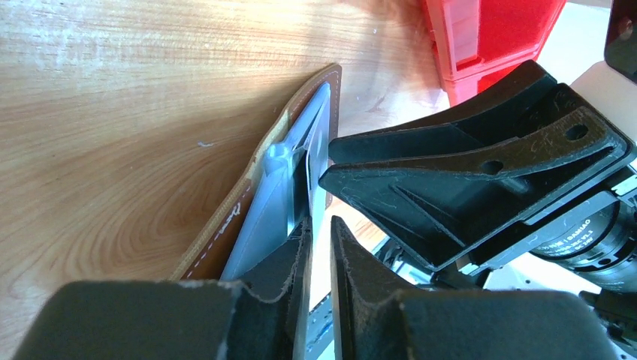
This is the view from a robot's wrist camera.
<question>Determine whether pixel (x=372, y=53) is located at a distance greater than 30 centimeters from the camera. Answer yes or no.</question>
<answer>No</answer>
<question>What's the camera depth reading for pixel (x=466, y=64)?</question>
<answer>It's about 24.6 centimeters away.</answer>
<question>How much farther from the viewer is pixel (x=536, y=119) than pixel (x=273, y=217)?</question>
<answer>Just about 4.1 centimeters.</answer>
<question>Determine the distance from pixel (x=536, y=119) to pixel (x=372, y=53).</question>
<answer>I get 9.9 centimeters.</answer>
